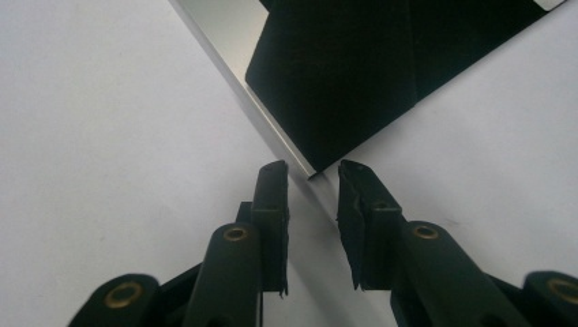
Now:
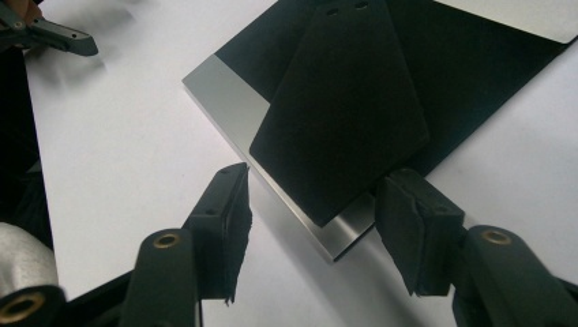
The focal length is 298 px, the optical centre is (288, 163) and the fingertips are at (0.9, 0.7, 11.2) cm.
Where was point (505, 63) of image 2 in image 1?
[496, 15]
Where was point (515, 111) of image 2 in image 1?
[493, 63]
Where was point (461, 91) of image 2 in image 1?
[454, 33]
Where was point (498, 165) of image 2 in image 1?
[467, 111]
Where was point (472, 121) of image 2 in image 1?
[456, 66]
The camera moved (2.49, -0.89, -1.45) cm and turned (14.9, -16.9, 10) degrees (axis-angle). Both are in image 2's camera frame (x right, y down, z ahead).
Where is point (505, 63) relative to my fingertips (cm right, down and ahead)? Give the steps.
In image 1: (496, 15)
Lens distortion: small
With the camera's turn undone = (496, 15) rotated by (-14.9, 16.9, -10) degrees = (594, 30)
Parallax in x = 594 - 505 = 89 px
Pixels from centre = 594 - 288 = 306 px
Depth = (focal length * move right - pixels from centre * move ahead) / parallax = (298 * 2.49 - 306 * (-1.45)) / 89 = (742.02 - (-443.7)) / 89 = 1185.72 / 89 = 13.3 cm
Right of the camera ≈ 9.8 cm
Down from the camera ≈ -4.6 cm
From the fingertips = (right, down, depth) - fingertips = (9.8, -4.6, 13.3) - (0.9, 0.7, 11.2) = (8.9, -5.3, 2.1) cm
Would the fingertips close on that exact spot? no
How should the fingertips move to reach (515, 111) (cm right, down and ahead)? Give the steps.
In image 1: (493, 63)
Lens distortion: small
With the camera's turn undone = (493, 63) rotated by (-14.9, 16.9, -10) degrees = (613, 79)
Parallax in x = 613 - 515 = 98 px
Pixels from centre = 613 - 288 = 325 px
Depth = (focal length * move right - pixels from centre * move ahead) / parallax = (298 * 2.49 - 325 * (-1.45)) / 98 = (742.02 - (-471.25)) / 98 = 1213.27 / 98 = 12.4 cm
Right of the camera = (x - centre x) * depth / focal length = (515 - 288) * 12.4 / 298 = 9.4 cm
Down from the camera = (y - centre y) * depth / focal length = (111 - 163) * 12.4 / 298 = -2.2 cm
From the fingertips = (right, down, depth) - fingertips = (9.4, -2.2, 12.4) - (0.9, 0.7, 11.2) = (8.5, -2.9, 1.2) cm
Would the fingertips close on that exact spot? no
